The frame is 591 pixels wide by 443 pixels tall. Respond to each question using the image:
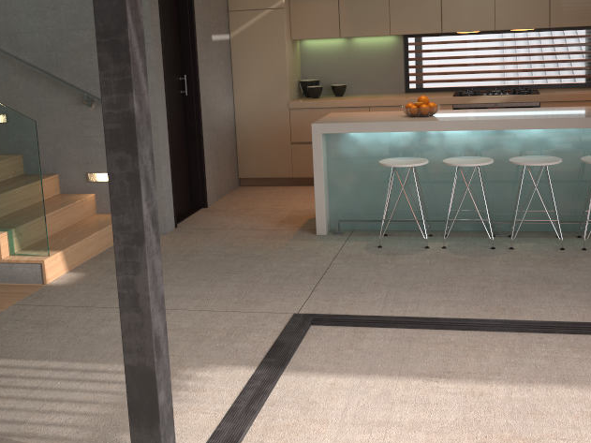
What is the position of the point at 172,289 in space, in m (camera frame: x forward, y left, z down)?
(5.44, 0.80, 0.44)

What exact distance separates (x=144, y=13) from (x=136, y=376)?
4.26 m

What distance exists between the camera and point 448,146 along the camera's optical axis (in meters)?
6.43

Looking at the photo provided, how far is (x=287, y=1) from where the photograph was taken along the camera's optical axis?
8.45 m

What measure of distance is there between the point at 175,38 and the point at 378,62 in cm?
244

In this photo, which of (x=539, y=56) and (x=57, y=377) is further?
(x=539, y=56)

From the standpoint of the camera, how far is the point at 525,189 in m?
6.37

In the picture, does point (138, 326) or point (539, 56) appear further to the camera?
point (539, 56)

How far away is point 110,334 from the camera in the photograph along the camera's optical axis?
469 centimetres

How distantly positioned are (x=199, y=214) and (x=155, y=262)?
470 cm

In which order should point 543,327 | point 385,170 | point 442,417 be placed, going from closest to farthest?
point 442,417 < point 543,327 < point 385,170

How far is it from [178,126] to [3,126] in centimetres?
217

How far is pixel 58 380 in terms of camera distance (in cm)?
411

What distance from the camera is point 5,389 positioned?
4042mm

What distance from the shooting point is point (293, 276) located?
220 inches

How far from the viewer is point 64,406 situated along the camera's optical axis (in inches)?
150

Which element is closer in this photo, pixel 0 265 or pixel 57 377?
pixel 57 377

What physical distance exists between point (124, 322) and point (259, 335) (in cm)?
167

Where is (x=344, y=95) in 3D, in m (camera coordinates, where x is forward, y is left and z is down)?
(8.93, -0.53, -1.37)

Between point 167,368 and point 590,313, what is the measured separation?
2623 millimetres

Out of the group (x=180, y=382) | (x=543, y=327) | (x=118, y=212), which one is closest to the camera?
(x=118, y=212)

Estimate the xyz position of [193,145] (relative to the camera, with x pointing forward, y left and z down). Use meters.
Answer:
(7.77, 0.96, -0.72)

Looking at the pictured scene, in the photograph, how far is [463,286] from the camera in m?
5.21
